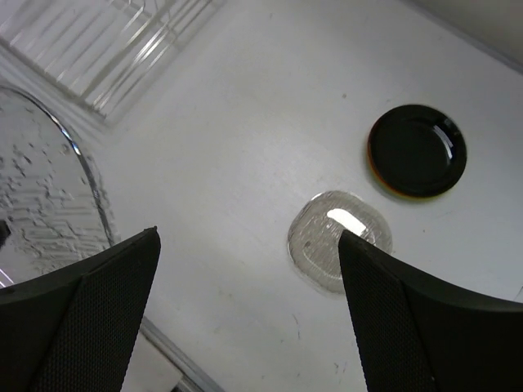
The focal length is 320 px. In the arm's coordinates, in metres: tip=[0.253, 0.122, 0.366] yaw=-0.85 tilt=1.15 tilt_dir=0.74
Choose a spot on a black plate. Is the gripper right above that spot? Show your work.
Black plate: at (417, 144)
Spot straight below the gripper: (267, 270)
Gap right in the picture ≈ 0.236 m
Gap up in the picture ≈ 0.193 m
Picture right, in the arm's axes = (cos(yaw), sin(yaw)) = (cos(-0.85), sin(-0.85)) = (0.660, -0.751)
Picture up, in the arm's axes = (-sin(yaw), cos(yaw)) = (0.751, 0.660)
Move = gap right × picture right + gap up × picture up = 0.236 × (0.660, -0.751) + 0.193 × (0.751, 0.660) = (0.301, -0.050) m
New position = tip + move = (0.253, 0.122) + (0.301, -0.050) = (0.554, 0.072) m
Length of the move = √(0.301² + (-0.050)²) = 0.305 m
Lined up (within 0.02 m)? 0.305 ≥ 0.02, so no
